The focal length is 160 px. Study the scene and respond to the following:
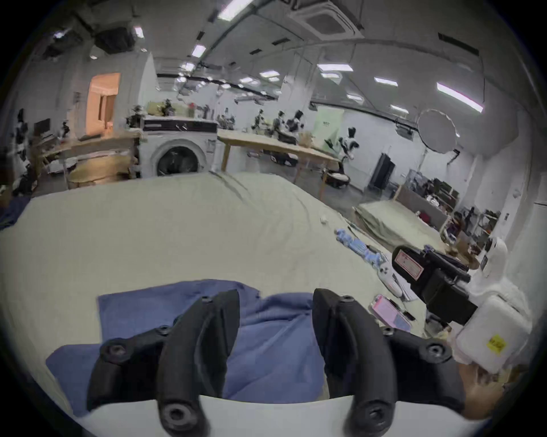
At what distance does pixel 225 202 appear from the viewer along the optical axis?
0.616 m

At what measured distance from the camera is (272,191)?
0.826 m

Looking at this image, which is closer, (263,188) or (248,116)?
(263,188)

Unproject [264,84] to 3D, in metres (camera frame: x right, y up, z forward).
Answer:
(-0.476, 6.918, 6.474)

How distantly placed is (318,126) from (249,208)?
523.2cm

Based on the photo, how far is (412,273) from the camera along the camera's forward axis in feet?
0.449

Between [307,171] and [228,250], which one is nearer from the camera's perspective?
[228,250]

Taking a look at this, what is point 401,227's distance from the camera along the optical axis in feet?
4.463

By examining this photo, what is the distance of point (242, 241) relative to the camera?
0.454 metres

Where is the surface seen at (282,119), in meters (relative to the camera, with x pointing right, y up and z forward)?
(0.296, 3.299, 4.717)

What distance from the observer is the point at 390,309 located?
0.342 m

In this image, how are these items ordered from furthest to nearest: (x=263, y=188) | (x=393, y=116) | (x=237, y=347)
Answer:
1. (x=393, y=116)
2. (x=263, y=188)
3. (x=237, y=347)

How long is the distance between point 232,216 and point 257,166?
10.724 feet

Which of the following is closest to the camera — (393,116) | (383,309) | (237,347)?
(237,347)

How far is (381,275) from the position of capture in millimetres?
466

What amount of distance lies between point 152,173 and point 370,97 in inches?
346.01

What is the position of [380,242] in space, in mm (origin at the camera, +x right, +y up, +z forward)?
(956, -209, 1246)

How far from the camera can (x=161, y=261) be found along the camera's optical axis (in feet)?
1.026

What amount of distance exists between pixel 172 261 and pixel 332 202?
278.5 cm

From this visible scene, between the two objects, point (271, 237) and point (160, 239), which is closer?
point (160, 239)

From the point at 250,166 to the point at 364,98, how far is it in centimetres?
713.8

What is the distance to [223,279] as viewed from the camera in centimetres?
33.3

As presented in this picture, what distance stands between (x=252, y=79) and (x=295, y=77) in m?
2.836
